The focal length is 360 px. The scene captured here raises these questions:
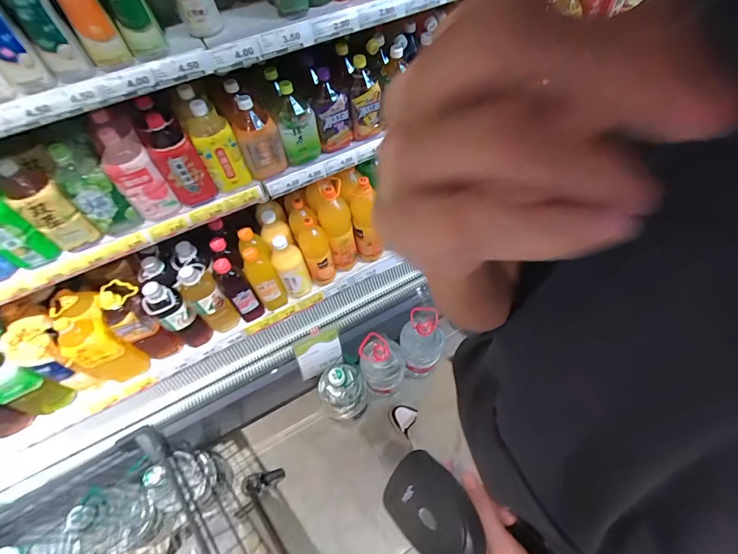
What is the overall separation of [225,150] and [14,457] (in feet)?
3.151

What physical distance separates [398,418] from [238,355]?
24.67 inches

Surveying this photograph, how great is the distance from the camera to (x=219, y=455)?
1299 millimetres

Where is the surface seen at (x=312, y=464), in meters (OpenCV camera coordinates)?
(-0.200, 0.657, 1.280)

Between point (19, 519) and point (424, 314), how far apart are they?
1.193 metres

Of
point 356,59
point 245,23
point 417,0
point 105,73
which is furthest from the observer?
point 356,59

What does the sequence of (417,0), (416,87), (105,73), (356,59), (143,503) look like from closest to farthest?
(416,87) < (105,73) < (417,0) < (356,59) < (143,503)

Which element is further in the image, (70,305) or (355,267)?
(355,267)

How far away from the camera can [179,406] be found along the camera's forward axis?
104.4cm

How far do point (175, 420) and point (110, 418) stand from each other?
17.7 centimetres

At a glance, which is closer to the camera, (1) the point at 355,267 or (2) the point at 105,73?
(2) the point at 105,73

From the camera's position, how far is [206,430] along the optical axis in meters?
1.141

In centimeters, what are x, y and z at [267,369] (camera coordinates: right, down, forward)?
(-31.6, 28.8, 114.1)

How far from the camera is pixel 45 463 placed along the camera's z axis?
965mm

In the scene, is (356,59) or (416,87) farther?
(356,59)

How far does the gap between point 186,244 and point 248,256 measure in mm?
170

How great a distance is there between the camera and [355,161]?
1009 millimetres

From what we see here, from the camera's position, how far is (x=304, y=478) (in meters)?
1.252

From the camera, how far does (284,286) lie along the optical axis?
3.688 ft

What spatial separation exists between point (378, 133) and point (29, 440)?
48.68 inches

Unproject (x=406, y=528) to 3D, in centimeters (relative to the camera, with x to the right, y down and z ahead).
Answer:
(3.2, 21.0, 30.3)

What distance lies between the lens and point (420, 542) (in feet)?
0.954

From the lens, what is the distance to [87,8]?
532 millimetres
